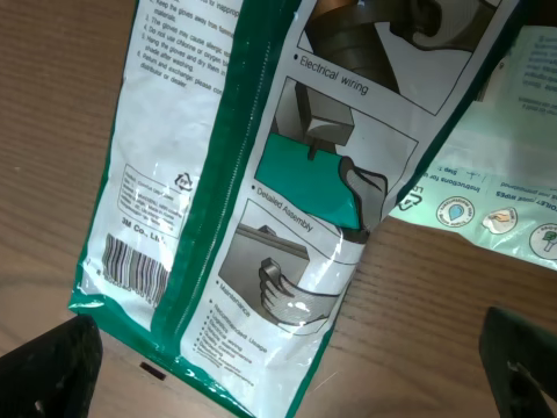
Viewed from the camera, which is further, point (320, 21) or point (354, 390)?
point (354, 390)

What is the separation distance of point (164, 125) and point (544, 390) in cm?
14.5

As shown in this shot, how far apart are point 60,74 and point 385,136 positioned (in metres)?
0.150

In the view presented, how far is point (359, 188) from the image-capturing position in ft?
0.398

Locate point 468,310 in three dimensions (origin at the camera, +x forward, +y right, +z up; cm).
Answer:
(16.9, 8.6, -4.6)

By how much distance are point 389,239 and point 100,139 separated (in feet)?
0.468

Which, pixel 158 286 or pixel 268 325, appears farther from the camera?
pixel 158 286

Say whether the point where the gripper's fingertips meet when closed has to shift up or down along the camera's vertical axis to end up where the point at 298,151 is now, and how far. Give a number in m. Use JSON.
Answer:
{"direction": "up", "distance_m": 0.054}

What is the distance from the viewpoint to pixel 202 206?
6.16 inches

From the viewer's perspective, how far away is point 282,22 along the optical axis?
118mm

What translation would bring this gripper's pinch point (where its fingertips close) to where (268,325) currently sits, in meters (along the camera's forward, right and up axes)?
(0.058, -0.005, -0.013)

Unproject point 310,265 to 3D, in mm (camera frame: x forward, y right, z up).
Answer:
(135, 11, -20)

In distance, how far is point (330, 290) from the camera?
13.6 centimetres

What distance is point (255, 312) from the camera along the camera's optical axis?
0.505 feet

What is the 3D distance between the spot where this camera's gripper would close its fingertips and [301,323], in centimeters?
5.3

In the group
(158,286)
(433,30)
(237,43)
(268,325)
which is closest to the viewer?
(433,30)

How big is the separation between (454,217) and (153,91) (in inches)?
5.00

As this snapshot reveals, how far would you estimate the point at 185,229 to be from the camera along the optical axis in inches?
6.45

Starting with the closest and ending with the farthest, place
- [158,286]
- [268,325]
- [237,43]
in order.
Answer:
[237,43] < [268,325] < [158,286]

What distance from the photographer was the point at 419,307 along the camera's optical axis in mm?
174

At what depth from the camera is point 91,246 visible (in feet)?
0.630

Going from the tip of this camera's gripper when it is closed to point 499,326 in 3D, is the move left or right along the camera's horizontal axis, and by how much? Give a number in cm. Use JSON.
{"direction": "right", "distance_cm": 4.9}

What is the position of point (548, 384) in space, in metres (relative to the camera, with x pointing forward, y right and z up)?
(0.067, 0.049, -0.032)

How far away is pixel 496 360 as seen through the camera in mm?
84

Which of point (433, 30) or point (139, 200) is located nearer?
point (433, 30)

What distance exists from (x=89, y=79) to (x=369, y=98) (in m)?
0.129

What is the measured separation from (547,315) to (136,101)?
0.199 metres
